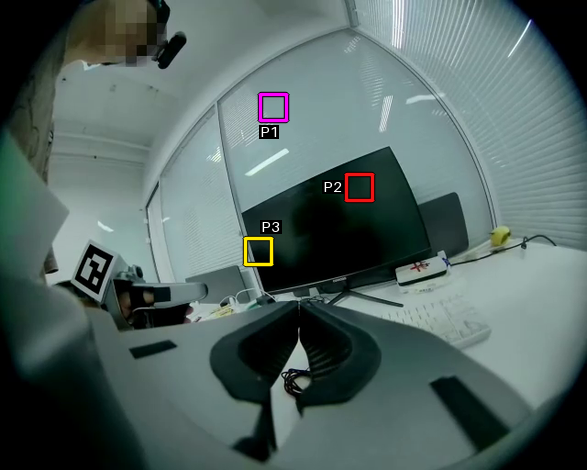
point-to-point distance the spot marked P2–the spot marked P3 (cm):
44.1
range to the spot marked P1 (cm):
67.0
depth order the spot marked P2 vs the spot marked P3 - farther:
spot marked P3
